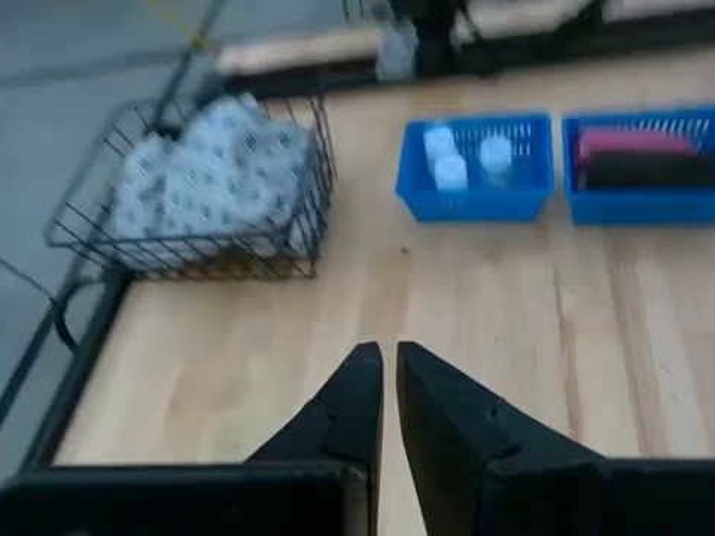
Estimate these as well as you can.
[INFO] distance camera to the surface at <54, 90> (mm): 2705
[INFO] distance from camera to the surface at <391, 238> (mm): 538
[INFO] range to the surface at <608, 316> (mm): 435
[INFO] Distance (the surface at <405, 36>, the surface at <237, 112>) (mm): 339
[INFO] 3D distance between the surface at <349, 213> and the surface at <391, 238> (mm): 67
